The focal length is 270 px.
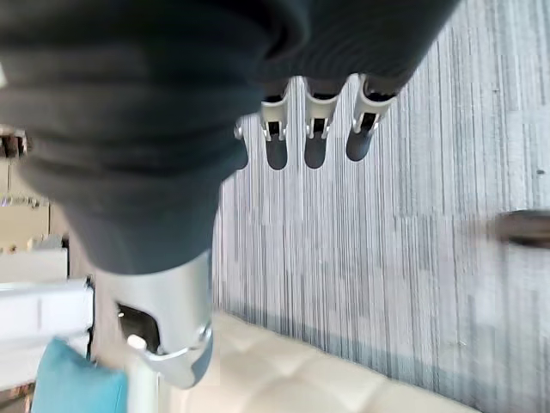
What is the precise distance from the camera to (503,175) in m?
0.523

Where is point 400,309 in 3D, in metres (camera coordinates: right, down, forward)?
(0.329, 0.212, 0.655)

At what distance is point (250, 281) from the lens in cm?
106.3

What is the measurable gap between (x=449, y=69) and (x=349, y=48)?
72.2cm

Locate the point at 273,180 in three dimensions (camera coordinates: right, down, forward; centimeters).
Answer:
(4.0, -14.9, 99.4)

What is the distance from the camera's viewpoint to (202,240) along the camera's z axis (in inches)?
2.63

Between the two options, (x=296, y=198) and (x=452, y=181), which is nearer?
(x=452, y=181)

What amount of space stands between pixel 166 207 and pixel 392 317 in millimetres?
739

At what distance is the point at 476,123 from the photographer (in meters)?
0.559

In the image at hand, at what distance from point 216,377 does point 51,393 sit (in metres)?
0.422

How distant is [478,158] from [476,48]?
0.231 metres

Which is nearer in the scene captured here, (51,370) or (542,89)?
(542,89)

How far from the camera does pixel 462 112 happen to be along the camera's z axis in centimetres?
57.8

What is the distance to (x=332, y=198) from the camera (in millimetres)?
811

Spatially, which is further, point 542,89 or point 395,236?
point 395,236

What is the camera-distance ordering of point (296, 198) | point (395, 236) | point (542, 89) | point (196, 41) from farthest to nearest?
1. point (296, 198)
2. point (395, 236)
3. point (542, 89)
4. point (196, 41)

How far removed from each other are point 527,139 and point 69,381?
110.6 centimetres

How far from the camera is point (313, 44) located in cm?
6.5

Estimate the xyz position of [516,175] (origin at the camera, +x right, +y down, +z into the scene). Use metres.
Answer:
(0.475, -0.086, 0.509)

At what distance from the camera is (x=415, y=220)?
2.093 feet

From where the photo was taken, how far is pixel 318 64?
7.3 cm

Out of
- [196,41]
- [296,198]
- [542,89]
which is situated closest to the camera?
[196,41]

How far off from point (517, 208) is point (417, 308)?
283mm
